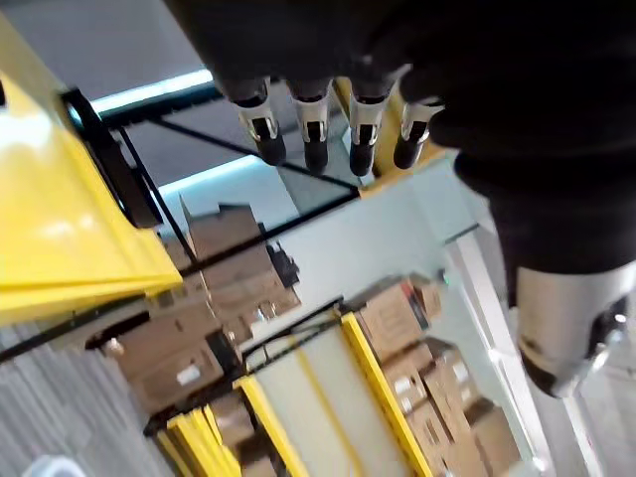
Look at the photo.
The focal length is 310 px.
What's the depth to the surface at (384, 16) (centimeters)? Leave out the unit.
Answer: 5
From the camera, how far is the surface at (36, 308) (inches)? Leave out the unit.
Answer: 7
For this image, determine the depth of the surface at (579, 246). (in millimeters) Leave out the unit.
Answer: 116
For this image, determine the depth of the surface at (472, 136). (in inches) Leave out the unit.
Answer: 3
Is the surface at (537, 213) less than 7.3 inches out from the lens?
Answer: yes
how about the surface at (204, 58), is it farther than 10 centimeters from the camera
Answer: no
